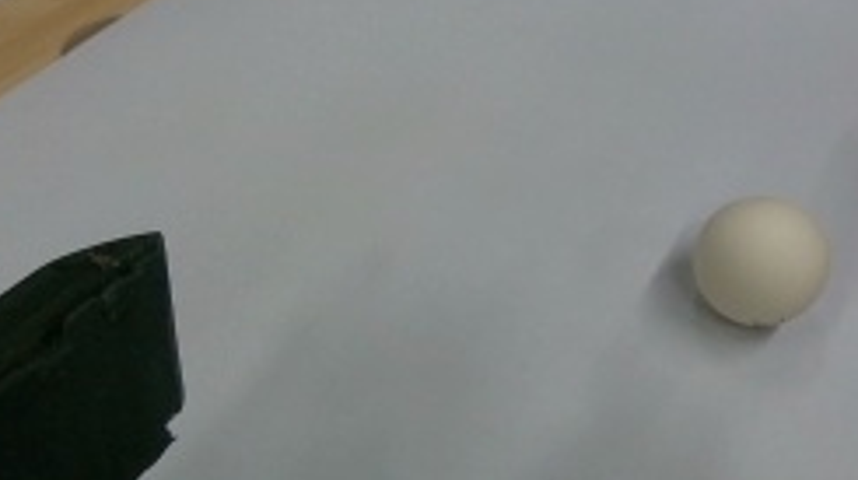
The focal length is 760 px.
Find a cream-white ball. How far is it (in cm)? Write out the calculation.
Location: (761, 261)
Opposite edges: (695, 261), (828, 261)
Apparent size = 828 - 695 = 133 px
Actual size ≈ 3.8 cm
Depth = focal length * actual size / apparent size = 760 * 3.8 / 133 = 21.7 cm
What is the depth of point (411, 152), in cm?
29.3
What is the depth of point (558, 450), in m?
0.22
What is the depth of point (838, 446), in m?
0.22
